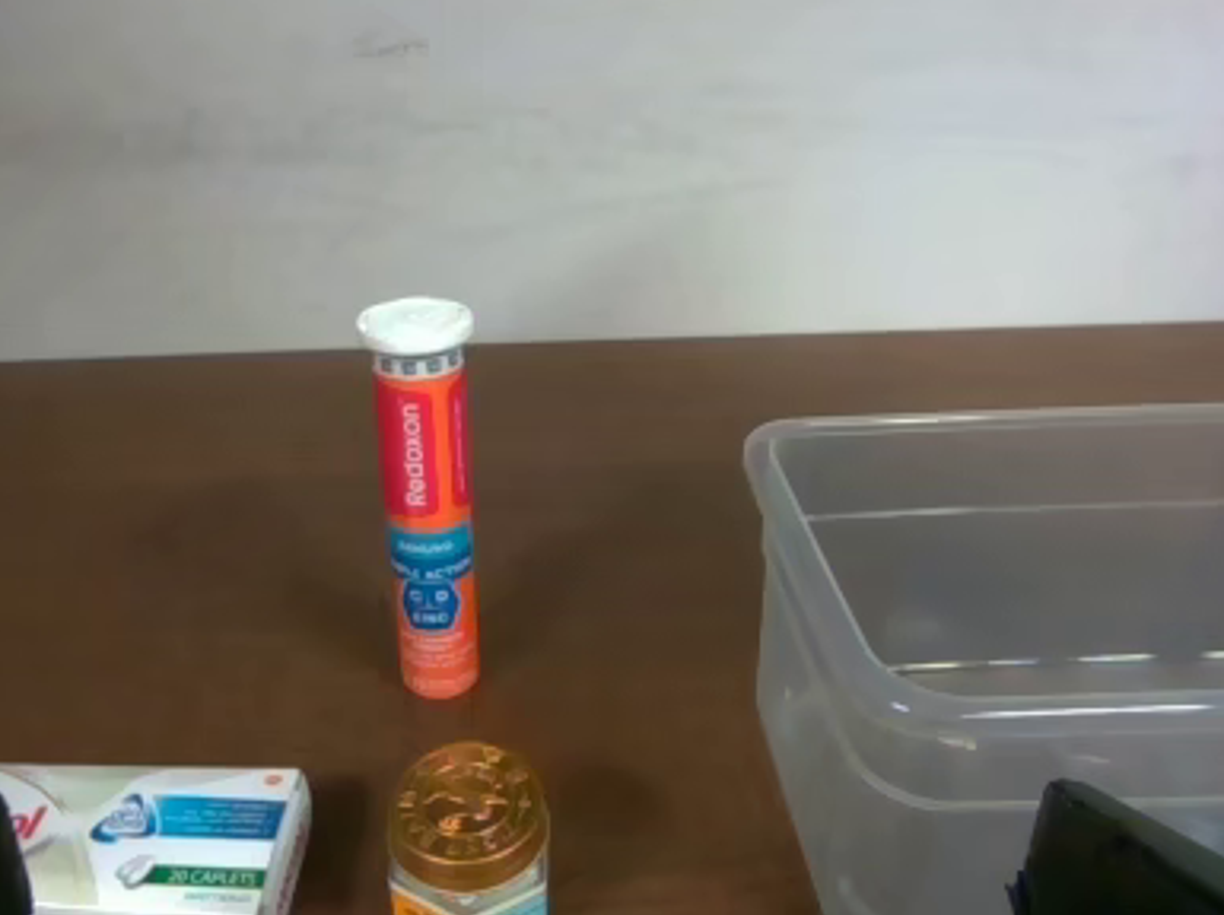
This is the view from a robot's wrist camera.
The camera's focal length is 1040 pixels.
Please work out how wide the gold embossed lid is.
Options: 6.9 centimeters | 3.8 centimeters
3.8 centimeters

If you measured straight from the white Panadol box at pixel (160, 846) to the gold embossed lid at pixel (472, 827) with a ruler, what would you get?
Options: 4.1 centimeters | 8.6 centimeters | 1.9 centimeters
8.6 centimeters

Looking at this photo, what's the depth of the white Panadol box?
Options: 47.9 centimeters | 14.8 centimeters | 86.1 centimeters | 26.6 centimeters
26.6 centimeters

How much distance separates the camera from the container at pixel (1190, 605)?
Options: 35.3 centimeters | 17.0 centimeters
35.3 centimeters

